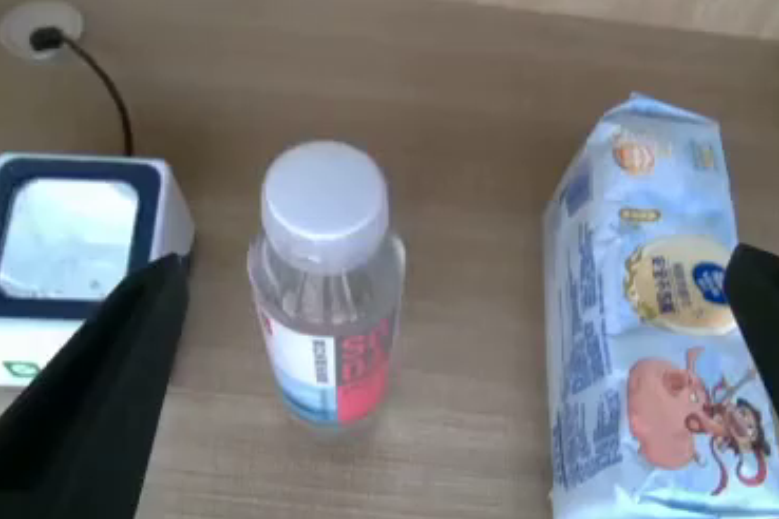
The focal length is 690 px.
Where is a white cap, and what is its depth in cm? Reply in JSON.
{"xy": [324, 195], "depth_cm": 21.6}
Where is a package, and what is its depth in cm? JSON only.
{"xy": [666, 456], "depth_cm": 28.4}
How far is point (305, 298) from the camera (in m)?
0.240
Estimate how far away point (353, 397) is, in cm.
31.4
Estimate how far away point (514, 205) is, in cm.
46.2
